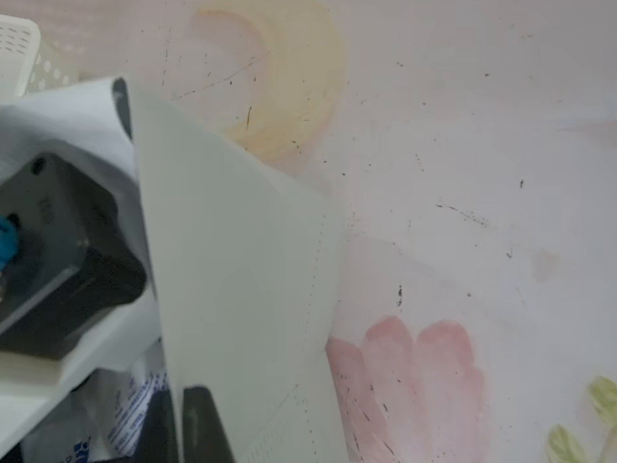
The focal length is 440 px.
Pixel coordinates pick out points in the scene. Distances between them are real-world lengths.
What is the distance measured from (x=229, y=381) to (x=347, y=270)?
0.24 meters

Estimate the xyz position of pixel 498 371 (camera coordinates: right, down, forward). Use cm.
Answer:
(11.0, 7.8, 33.9)

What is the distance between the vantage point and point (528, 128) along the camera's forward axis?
34.8 centimetres

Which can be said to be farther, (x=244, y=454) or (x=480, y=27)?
(x=480, y=27)

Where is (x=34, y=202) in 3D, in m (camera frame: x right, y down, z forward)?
(-0.068, -0.006, 0.098)

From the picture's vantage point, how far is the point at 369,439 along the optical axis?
339 millimetres

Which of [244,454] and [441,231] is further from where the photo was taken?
[441,231]

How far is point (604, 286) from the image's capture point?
13.42 inches

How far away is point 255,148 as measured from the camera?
354 mm

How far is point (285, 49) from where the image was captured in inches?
14.10

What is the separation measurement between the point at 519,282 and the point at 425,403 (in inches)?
3.71

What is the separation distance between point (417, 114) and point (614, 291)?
5.85 inches

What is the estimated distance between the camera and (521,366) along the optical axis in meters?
0.34

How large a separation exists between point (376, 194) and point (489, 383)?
5.00 inches

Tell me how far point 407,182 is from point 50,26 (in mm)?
352

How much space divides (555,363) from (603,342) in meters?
0.03

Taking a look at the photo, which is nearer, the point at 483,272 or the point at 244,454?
the point at 244,454

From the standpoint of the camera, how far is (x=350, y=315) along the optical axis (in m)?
0.34

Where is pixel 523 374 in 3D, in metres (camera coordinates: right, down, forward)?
(0.123, 0.078, 0.339)

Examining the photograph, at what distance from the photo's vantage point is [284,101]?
1.166 ft

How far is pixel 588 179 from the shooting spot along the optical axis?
1.132 ft
